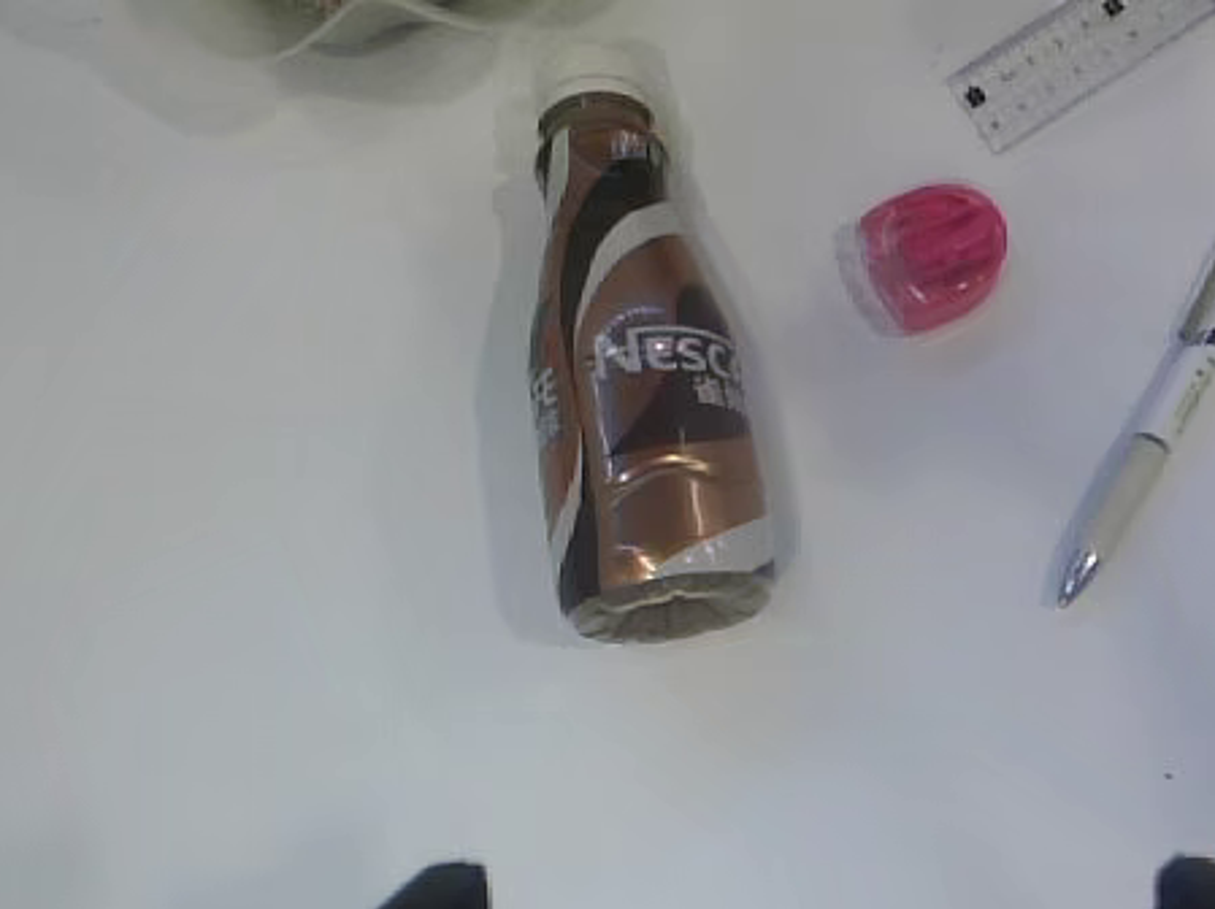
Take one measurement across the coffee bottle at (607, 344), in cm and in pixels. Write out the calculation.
True span ~ 5.3 cm
Opposite edges: (532, 357), (730, 324)
Apparent span = sqrt((730 - 532)**2 + (357 - 324)**2) = 201 px
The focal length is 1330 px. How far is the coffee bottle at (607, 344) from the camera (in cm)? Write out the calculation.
Depth = focal length * true span / apparent span = 1330 * 5.3 / 201 = 35.1 cm
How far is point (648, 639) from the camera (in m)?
0.380
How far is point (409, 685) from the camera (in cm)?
37.8
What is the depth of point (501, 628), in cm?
38.1
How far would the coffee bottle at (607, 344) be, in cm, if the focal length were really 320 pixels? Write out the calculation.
Depth = focal length * true span / apparent span = 320 * 5.3 / 201 = 8.4 cm
